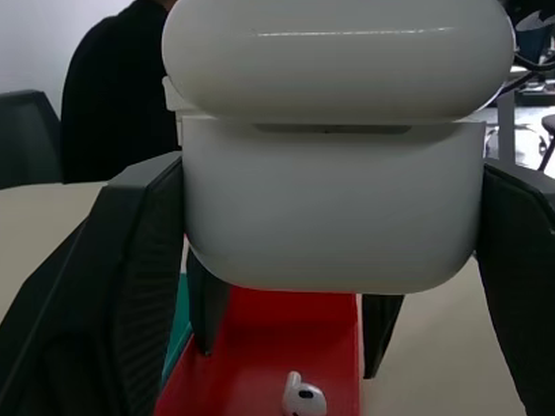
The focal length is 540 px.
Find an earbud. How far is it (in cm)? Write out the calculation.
Position in the image: (306, 404)
Opposite edges: (283, 396), (324, 396)
Size in pixels = 324 − 283 = 41 px
Actual size ≈ 2.0 cm
Distance from the camera = focal length × actual size / size in pixels = 540 × 2.0 / 41 = 26.3 cm
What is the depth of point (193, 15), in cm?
8.1
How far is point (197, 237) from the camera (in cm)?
9.2
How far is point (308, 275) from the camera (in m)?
0.090
